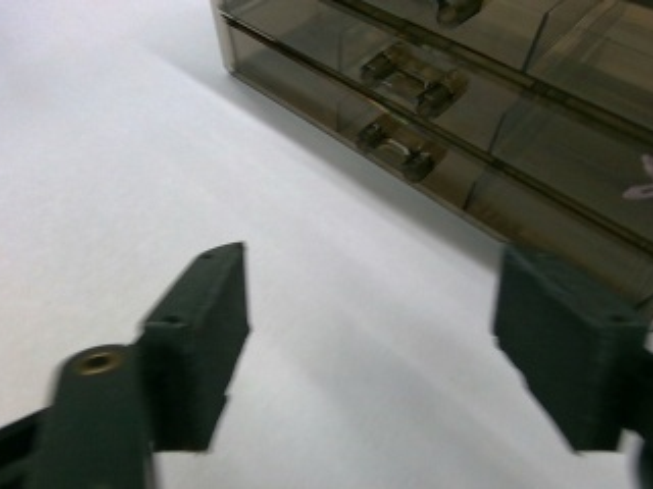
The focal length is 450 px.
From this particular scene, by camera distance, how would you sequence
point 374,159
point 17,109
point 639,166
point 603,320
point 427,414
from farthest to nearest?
point 17,109, point 374,159, point 427,414, point 639,166, point 603,320

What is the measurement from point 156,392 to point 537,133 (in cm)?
13.4

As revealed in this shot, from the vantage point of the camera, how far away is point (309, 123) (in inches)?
8.91

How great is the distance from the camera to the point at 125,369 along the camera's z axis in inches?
2.49

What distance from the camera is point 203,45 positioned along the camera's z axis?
0.876 ft

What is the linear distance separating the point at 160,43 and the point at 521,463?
0.28 m

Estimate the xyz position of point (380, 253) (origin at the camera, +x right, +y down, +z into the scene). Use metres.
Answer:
(0.022, 0.004, 0.182)

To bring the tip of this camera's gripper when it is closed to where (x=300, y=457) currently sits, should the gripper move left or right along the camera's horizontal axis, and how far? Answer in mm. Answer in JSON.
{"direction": "left", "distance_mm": 19}

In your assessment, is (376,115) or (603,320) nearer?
(603,320)

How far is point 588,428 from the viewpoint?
0.231 feet

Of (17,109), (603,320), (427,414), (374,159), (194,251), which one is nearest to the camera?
(603,320)

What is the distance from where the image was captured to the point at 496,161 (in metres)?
0.16

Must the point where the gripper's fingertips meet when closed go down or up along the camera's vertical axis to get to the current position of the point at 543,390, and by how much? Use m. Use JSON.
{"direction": "down", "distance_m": 0.021}

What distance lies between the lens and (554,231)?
0.16 meters

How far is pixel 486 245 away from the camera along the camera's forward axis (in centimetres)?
18.4

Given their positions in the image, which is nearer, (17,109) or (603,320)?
(603,320)

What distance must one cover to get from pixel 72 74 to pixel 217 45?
3.30 inches

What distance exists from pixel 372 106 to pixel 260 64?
0.07 meters

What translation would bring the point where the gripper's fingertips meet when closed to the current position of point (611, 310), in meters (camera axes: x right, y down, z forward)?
(0.035, 0.004, -0.042)

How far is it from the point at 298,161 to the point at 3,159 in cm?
14.5

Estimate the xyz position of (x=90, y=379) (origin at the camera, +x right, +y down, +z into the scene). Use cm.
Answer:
(-3.3, 1.9, 6.2)

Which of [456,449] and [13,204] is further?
[13,204]

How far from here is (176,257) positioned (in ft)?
0.60

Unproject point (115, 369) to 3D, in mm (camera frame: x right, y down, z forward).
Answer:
(-30, 18, 63)

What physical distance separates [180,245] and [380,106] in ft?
0.33

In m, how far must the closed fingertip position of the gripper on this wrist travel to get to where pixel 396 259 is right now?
0.07

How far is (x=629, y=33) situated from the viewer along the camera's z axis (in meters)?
0.11
